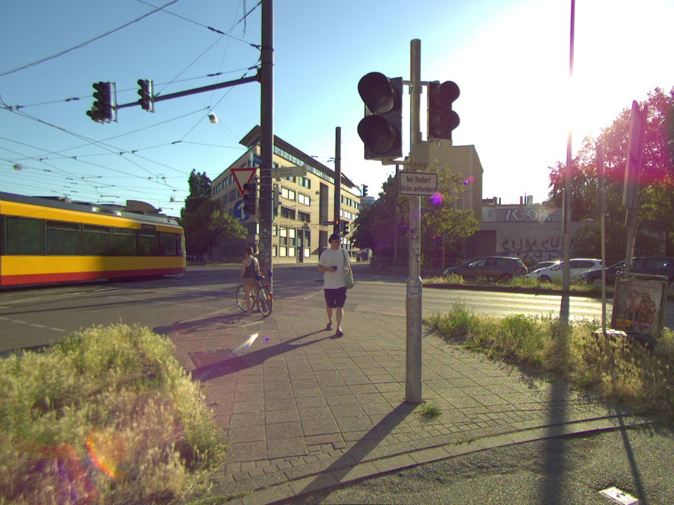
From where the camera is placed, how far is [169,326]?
8.10 m

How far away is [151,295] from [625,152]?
40.9ft

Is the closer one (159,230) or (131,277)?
(131,277)

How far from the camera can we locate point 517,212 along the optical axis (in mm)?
42667

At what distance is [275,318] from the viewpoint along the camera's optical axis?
8.98 m

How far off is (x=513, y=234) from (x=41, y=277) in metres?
38.5

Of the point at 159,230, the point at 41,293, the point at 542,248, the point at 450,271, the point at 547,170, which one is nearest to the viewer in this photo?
the point at 41,293

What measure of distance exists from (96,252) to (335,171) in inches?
464

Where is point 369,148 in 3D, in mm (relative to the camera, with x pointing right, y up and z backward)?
(316, 959, -3970)

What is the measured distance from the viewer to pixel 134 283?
17685mm

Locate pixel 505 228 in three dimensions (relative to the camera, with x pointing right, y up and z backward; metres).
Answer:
(17.29, 2.33, -41.54)

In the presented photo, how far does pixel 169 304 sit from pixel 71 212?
29.8ft

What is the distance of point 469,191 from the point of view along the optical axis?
68.5 metres

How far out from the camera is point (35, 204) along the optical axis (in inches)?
617

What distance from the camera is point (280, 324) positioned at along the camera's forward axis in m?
8.29

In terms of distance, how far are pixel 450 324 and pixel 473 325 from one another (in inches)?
27.6

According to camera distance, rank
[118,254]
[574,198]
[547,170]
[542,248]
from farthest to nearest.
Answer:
[547,170], [574,198], [542,248], [118,254]

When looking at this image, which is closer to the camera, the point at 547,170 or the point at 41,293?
the point at 41,293

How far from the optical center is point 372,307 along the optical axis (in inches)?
428

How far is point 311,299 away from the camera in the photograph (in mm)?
12516

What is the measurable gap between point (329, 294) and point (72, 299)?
802 centimetres

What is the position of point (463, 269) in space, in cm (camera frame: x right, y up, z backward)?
(635, -84, -2040)

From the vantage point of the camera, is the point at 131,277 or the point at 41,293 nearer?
the point at 41,293
